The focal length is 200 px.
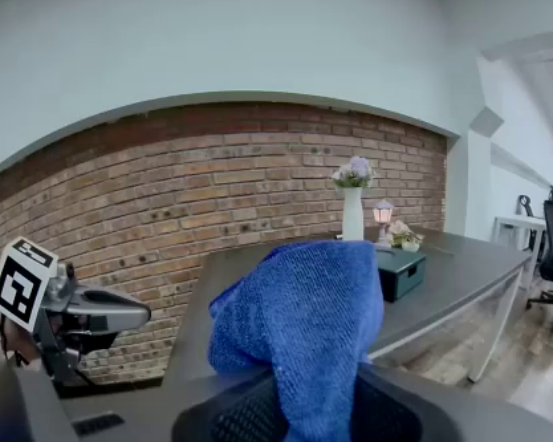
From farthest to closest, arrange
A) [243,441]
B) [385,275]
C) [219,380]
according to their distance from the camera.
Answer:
[385,275] > [219,380] > [243,441]

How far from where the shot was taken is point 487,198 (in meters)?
1.15

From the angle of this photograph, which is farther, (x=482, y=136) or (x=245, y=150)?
(x=482, y=136)

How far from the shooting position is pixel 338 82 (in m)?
0.90

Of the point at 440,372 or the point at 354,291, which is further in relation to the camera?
the point at 440,372

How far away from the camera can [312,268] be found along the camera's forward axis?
0.327 ft

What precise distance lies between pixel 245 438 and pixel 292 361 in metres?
0.04

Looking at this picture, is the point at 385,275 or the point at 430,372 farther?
the point at 430,372

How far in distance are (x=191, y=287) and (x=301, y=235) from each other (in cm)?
61.1

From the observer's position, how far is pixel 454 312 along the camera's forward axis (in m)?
0.26

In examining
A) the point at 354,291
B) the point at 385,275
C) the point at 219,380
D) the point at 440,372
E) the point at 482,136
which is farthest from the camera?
the point at 482,136

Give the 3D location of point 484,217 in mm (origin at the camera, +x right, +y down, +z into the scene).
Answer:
(1705, -133, 1156)

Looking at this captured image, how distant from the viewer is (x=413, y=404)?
4.1 cm

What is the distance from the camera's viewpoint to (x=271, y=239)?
101.3cm

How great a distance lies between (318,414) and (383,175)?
4.301 feet

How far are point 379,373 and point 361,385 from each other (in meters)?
0.01

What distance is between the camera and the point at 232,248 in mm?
974

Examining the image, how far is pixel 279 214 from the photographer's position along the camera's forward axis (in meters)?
1.02

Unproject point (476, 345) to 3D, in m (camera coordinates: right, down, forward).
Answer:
(1.286, 0.759, 0.730)

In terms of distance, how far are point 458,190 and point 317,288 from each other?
1766mm

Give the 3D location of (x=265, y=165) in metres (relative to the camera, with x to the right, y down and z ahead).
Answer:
(-0.054, -0.268, 0.990)

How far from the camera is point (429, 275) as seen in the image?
1.272 ft

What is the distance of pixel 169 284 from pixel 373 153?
1.31m
